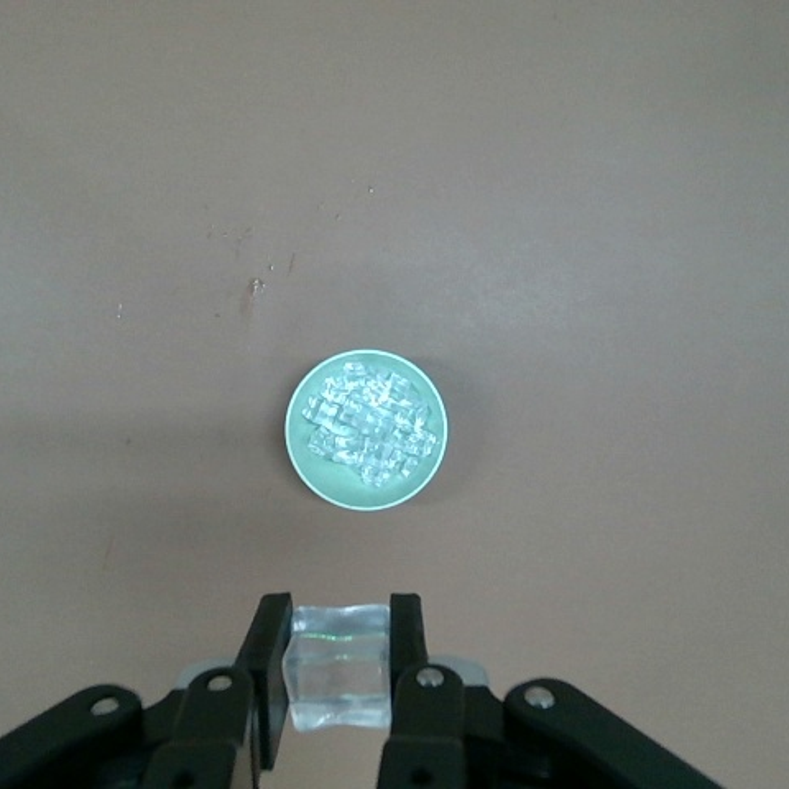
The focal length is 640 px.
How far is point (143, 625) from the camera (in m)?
0.596
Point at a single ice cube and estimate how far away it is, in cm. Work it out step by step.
Location: (339, 668)
Edge pixels: (335, 608), (337, 726)
Size in the image = sqrt((337 - 335)**2 + (726 - 608)**2) = 118 px
Physical size ~ 2.6 cm
Distance from the camera = focal length * physical size / size in the image = 640 * 2.6 / 118 = 14.1 cm
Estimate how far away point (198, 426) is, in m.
0.580
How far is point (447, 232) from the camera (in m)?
0.567
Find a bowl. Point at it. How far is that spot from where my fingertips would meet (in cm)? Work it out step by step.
Where the fingertips would meet: pixel (339, 628), depth ~ 16.4 cm
Bowl: pixel (296, 444), depth ~ 54.9 cm
Forward = object depth - fingertip depth = 54.9 - 16.4 = 38.5 cm
Right of the fingertips ~ -6.2 cm
Down from the fingertips ~ -1.9 cm
Distance = sqrt(forward**2 + right**2 + down**2) = sqrt(38.5**2 + (-6.2)**2 + (-1.9)**2) = 39.0 cm
